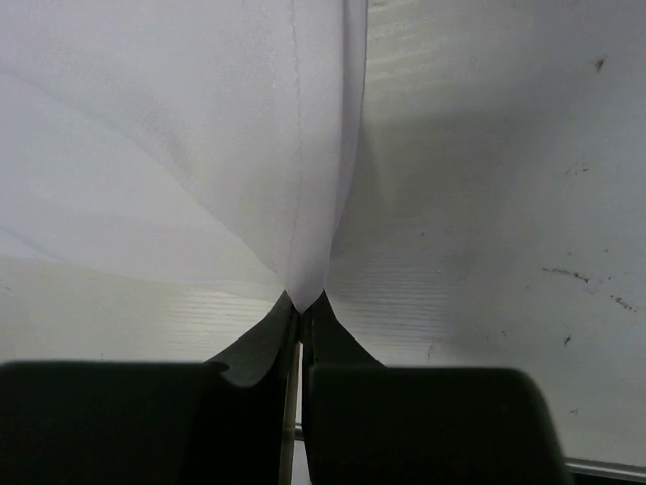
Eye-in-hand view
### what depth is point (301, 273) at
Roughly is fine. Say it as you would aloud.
Six inches

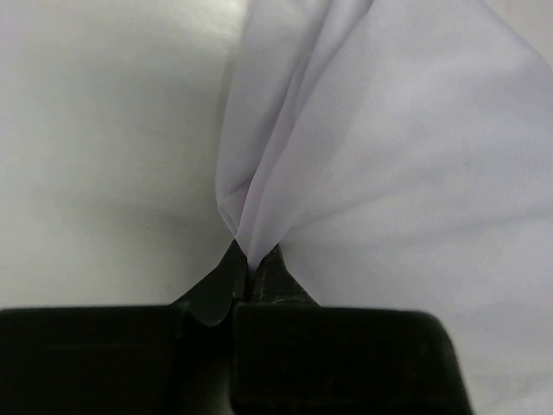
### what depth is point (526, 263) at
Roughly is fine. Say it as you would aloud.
Six inches

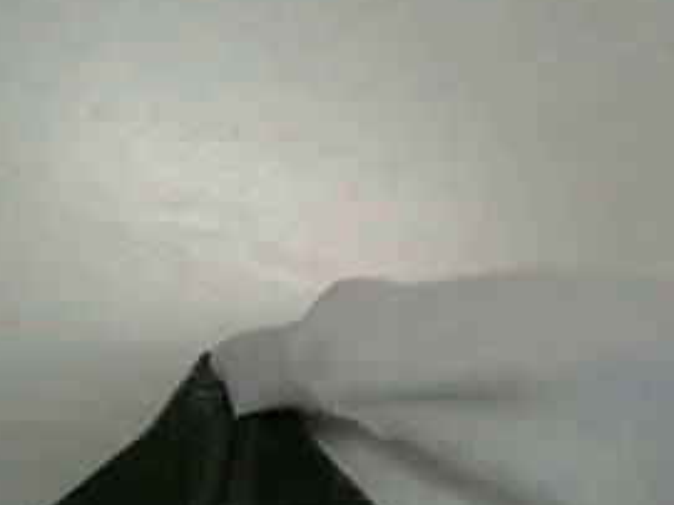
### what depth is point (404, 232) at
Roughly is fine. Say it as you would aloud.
Fourteen inches

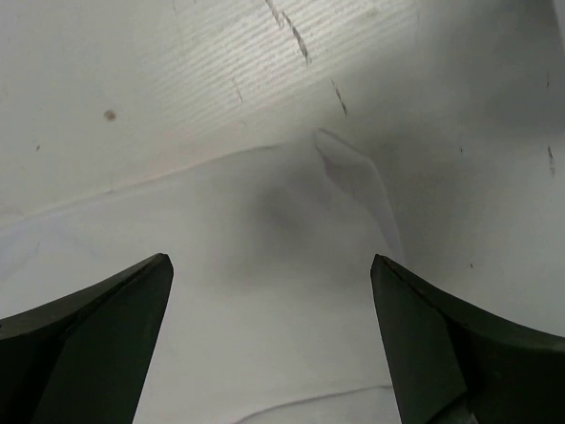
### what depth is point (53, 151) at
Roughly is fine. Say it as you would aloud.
Nine inches

